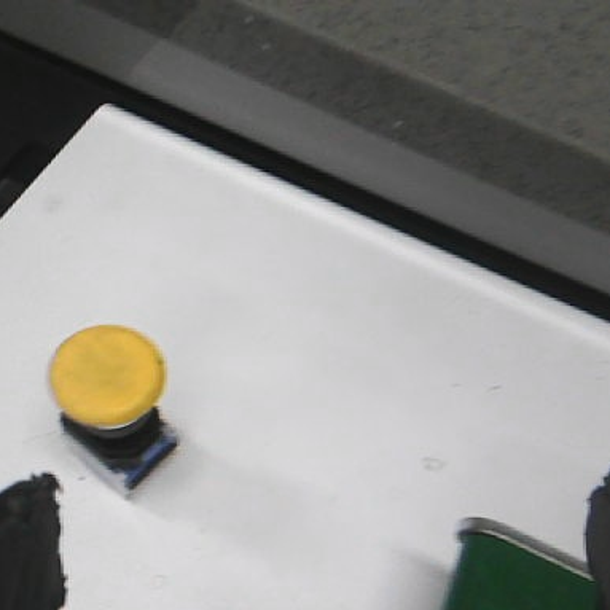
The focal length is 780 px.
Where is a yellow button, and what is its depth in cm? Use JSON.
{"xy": [107, 373], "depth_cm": 26.1}
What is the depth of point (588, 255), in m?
0.381
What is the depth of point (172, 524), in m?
0.314
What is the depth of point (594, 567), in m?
0.106
